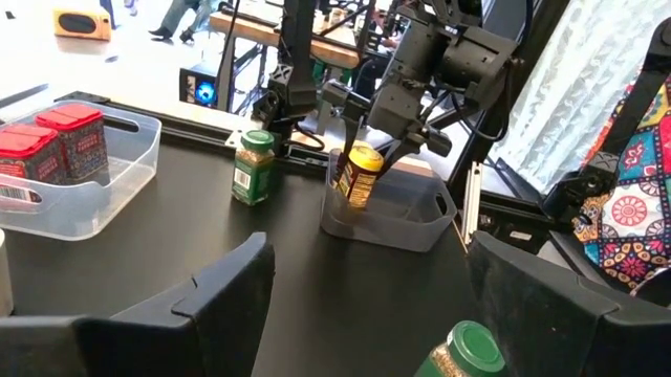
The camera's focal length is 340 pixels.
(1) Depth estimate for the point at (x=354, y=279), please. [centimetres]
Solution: 45.0 cm
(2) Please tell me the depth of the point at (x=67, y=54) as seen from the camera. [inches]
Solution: 116.8 in
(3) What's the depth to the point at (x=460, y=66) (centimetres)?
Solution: 36.3 cm
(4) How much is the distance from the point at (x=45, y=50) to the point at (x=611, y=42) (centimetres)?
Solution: 444.3 cm
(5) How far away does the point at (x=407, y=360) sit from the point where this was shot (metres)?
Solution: 0.367 m
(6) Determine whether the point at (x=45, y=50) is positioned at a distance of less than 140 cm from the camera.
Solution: Nope
